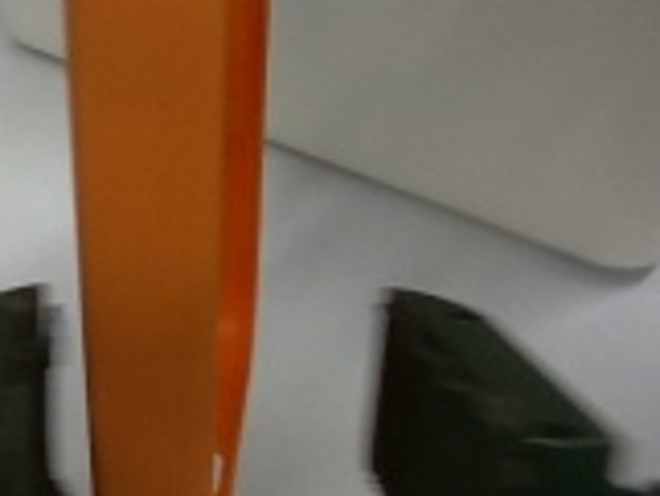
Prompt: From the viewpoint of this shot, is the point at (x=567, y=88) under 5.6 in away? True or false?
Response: false

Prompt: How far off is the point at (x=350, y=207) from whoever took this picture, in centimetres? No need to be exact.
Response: 30 cm

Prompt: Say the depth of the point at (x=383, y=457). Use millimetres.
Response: 106 mm

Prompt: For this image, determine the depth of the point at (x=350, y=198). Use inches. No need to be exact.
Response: 12 in

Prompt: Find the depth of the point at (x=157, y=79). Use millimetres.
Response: 65 mm

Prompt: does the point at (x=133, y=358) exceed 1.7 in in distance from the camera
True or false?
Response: true

